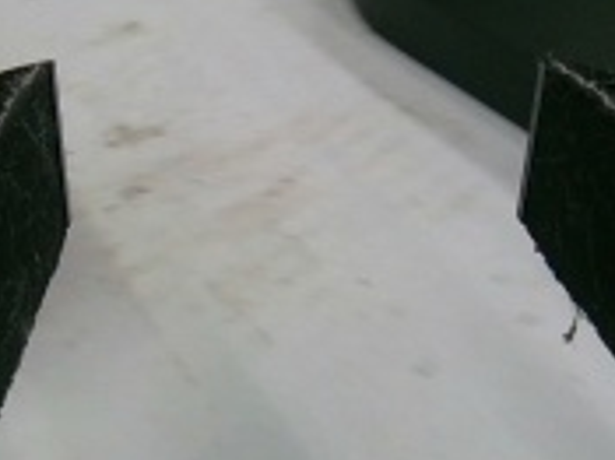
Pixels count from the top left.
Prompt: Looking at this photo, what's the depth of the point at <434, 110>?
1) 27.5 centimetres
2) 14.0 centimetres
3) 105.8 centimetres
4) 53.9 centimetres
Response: 1

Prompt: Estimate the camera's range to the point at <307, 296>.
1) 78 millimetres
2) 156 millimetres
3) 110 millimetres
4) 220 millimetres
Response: 4

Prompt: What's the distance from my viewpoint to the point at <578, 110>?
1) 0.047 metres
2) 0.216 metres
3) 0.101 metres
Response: 3

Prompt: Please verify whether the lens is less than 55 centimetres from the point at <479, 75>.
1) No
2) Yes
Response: 2

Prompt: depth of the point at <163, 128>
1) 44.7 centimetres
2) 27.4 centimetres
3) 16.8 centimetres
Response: 2

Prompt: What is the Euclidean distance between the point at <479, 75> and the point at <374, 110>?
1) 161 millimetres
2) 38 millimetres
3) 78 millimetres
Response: 2

